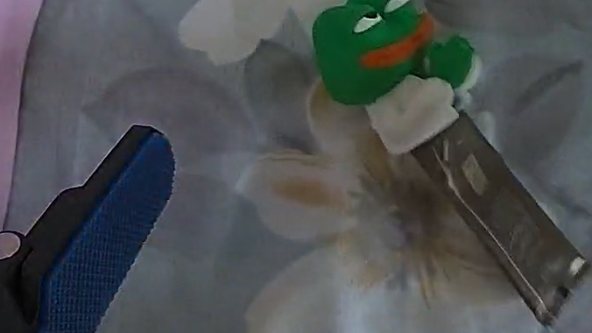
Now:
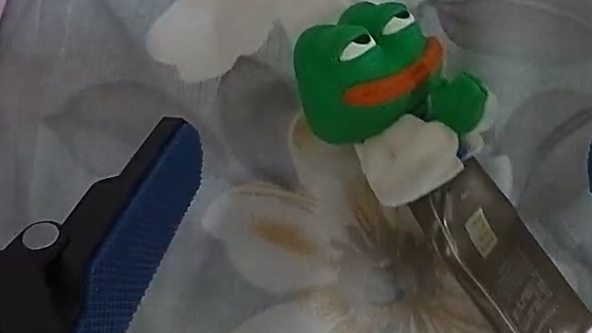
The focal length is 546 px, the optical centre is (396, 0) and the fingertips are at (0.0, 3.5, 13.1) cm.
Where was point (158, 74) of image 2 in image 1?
[189, 60]
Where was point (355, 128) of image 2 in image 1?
[369, 88]
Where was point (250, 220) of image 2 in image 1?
[276, 182]
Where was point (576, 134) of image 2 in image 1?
[546, 94]
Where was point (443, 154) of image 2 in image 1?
[441, 105]
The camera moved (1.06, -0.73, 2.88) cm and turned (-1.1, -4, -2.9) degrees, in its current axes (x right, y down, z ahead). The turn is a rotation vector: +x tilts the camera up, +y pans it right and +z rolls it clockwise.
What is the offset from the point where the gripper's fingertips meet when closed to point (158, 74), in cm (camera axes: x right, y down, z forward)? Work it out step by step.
Match in image 1: (189, 60)
Lens distortion: noticeable, but triangulation still works here
Corrected for the turn = (189, 60) rotated by (1.1, 4, 2.9) degrees = (229, 39)
Parallax in x = 229 − 158 = 71 px
Pixels from centre = 229 − 396 = -167 px
Depth = (focal length × move right − pixels from centre × move ahead) ÷ parallax = (546 × 1.06 − (-167) × 2.88) ÷ 71 = (578.76 − (-480.96)) ÷ 71 = 1059.72 ÷ 71 = 14.9 cm
Right of the camera ≈ -7.0 cm
Down from the camera ≈ 2.2 cm
From the fingertips = (right, down, depth) − fingertips = (-7.0, 2.2, 14.9) − (0.0, 3.5, 13.1) = (-7.0, -1.3, 1.8) cm
Between the fingers? no
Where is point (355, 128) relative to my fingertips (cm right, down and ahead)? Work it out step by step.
Match in image 1: (369, 88)
Lens distortion: small
Corrected for the turn = (369, 88) rotated by (1.1, 4, 2.9) degrees = (403, 77)
Parallax in y = 77 − 128 = -51 px
Pixels from centre = 77 − 0 = 77 px
Depth = (focal length × move down − pixels from centre × move ahead) ÷ parallax = (546 × (-0.73) − 77 × 2.88) ÷ (-51) = (-398.58 − 221.76) ÷ (-51) = -620.34 ÷ (-51) = 12.2 cm
Right of the camera = (x − centre x) × depth ÷ focal length = (355 − 396) × 12.2 ÷ 546 = -0.9 cm
Down from the camera = (y − centre y) × depth ÷ focal length = (128 − 0) × 12.2 ÷ 546 = 2.9 cm
From the fingertips = (right, down, depth) − fingertips = (-0.9, 2.9, 12.2) − (0.0, 3.5, 13.1) = (-0.9, -0.6, -0.9) cm
Between the fingers? yes
